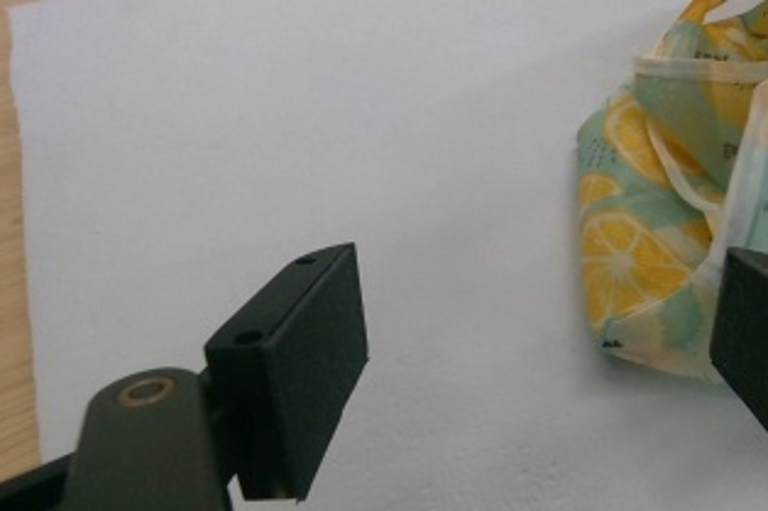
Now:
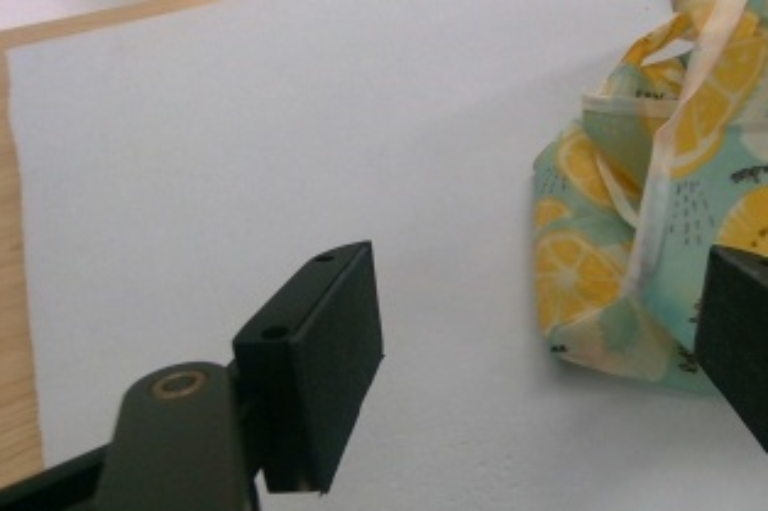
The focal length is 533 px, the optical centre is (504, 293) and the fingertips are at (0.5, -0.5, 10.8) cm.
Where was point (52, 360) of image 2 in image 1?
[51, 344]
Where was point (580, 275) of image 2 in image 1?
[635, 260]
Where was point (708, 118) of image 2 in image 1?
out of view
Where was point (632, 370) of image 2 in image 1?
[694, 370]
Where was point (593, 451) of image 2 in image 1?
[649, 459]
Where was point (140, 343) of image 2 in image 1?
[146, 325]
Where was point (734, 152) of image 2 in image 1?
out of view
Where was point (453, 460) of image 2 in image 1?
[491, 467]
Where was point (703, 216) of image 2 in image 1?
out of view
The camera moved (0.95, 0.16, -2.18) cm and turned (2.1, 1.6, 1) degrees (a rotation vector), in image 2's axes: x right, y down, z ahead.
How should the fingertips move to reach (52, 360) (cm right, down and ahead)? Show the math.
In image 1: (51, 344)
Lens distortion: small
Corrected for the turn = (51, 344) rotated by (-2.1, -1.6, -1) degrees = (24, 374)
Shift in x = 24 - 52 = -28 px
Pixels from centre = 24 - 504 = -480 px
Depth = (focal length * move right - pixels from centre * move ahead) / shift = (533 * 0.95 - (-480) * (-2.18)) / (-28) = (506.35 - 1046.4) / (-28) = -540.05 / (-28) = 19.3 cm
Right of the camera: about -16.5 cm
Down from the camera: about 2.5 cm
From the fingertips = (right, down, depth) - fingertips = (-16.5, 2.5, 19.3) - (0.5, -0.5, 10.8) = (-17.0, 3.0, 8.5) cm
Between the fingers? no
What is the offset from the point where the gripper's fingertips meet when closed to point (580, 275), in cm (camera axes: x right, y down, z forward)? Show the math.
In image 1: (635, 260)
Lens distortion: small
Corrected for the turn = (635, 260) rotated by (-2.1, -1.6, -1) degrees = (619, 278)
Shift in x = 619 - 580 = 39 px
Pixels from centre = 619 - 504 = 115 px
Depth = (focal length * move right - pixels from centre * move ahead) / shift = (533 * 0.95 - 115 * (-2.18)) / 39 = (506.35 - (-250.7)) / 39 = 757.05 / 39 = 19.4 cm
Right of the camera = (x - centre x) * depth / focal length = (580 - 504) * 19.4 / 533 = 2.8 cm
Down from the camera = (y - centre y) * depth / focal length = (275 - 293) * 19.4 / 533 = -0.7 cm
From the fingertips = (right, down, depth) - fingertips = (2.8, -0.7, 19.4) - (0.5, -0.5, 10.8) = (2.3, -0.2, 8.6) cm
Between the fingers? no
